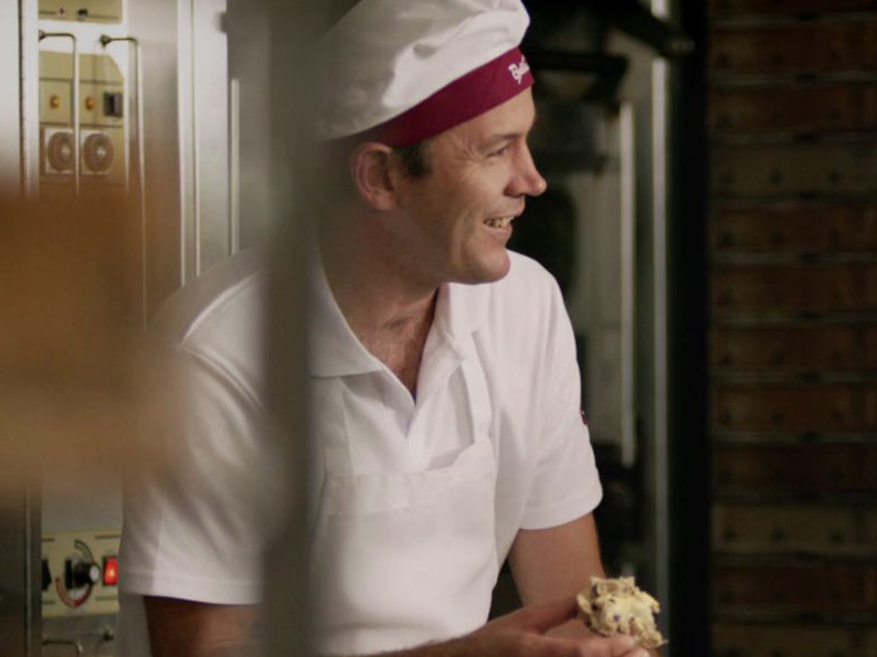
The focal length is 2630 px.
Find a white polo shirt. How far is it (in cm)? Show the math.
Position in the image: (376, 423)
Edges: (128, 490), (574, 363)
Size in pixels = sqrt((574 - 128)^2 + (490 - 363)^2) = 464 px
Real size ≈ 35.1 cm
Depth = focal length * real size / size in pixels = 2630 * 35.1 / 464 = 199.0 cm
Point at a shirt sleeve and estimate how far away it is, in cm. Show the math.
Position in the image: (560, 432)
Edges: (551, 279), (561, 523)
Size in pixels = sqrt((561 - 551)^2 + (523 - 279)^2) = 244 px
Real size ≈ 20.3 cm
Depth = focal length * real size / size in pixels = 2630 * 20.3 / 244 = 218.8 cm
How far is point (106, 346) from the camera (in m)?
1.28
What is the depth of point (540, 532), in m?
2.19
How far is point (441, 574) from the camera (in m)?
2.05
